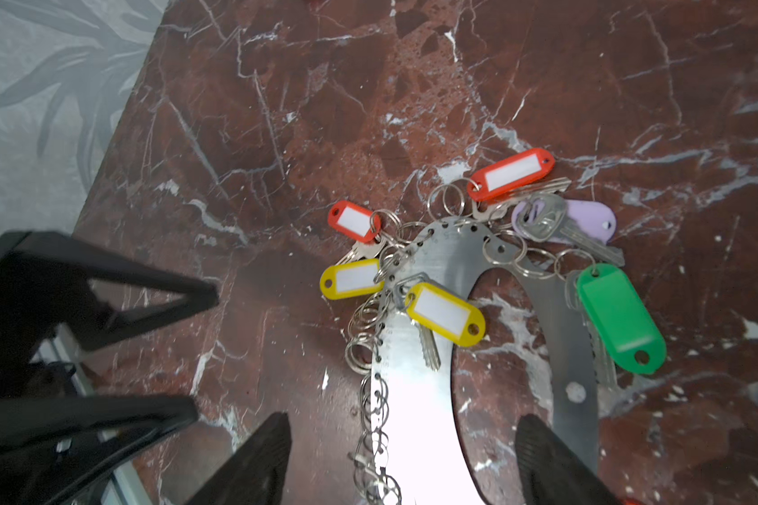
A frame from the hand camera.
The green key near (633, 339) would end up on which side, left or right, if the picture were turned through 180°? Left
Suppose the lens faces south horizontally: is the green key near (633, 339) more to the west or east of the image centre? West
Would a student be correct in claiming the camera is closer to the green key near (633, 339) than to the red key near (348, 216)? Yes
